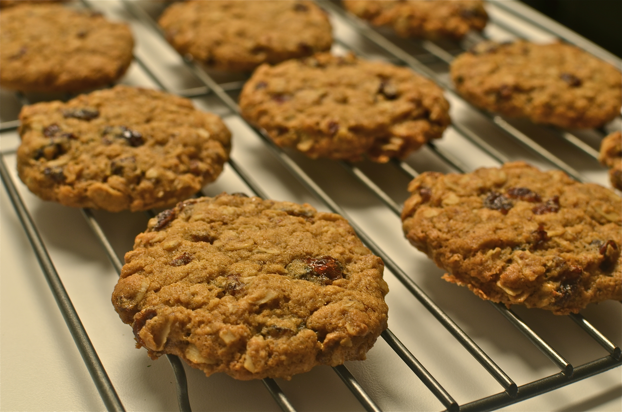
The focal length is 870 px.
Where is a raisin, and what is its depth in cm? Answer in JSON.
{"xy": [325, 267], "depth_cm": 24.2}
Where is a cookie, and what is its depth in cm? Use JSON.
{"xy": [252, 288], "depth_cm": 23.2}
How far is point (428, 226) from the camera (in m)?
0.264
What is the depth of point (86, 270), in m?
0.267
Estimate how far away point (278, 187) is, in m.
0.308
